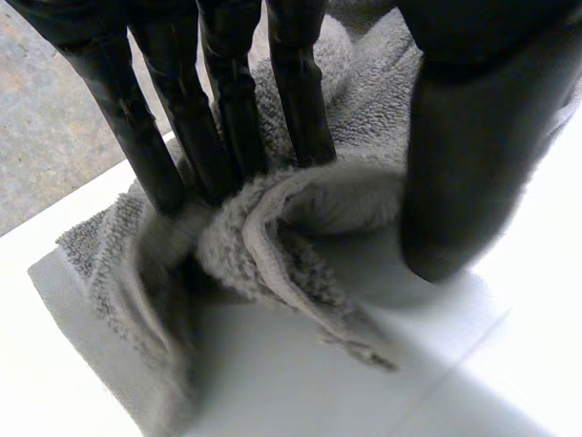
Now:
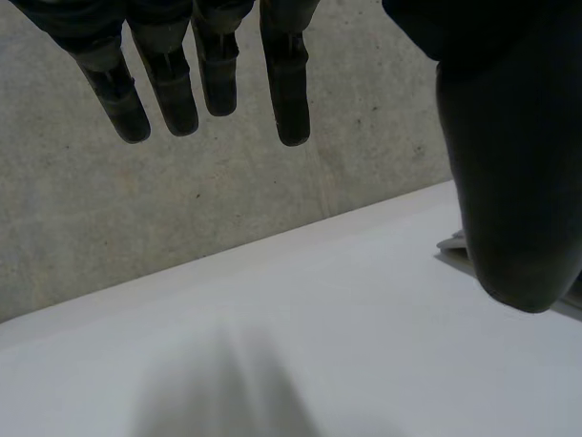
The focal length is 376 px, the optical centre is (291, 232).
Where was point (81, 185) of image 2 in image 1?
out of view
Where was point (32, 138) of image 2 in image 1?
out of view
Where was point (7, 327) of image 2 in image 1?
out of view
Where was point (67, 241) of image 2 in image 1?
out of view
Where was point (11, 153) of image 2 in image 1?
out of view
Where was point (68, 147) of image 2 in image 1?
out of view
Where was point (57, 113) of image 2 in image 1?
out of view
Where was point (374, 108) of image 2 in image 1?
out of view
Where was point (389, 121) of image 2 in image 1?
out of view
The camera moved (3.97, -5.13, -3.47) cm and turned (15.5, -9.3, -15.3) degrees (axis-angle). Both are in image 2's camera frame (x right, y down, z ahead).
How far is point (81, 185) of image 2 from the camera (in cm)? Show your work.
Same point in image 1: out of view, so can't triangulate
Depth ≈ 55.6 cm
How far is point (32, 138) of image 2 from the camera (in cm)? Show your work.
Same point in image 1: out of view, so can't triangulate
Depth ≈ 52.9 cm
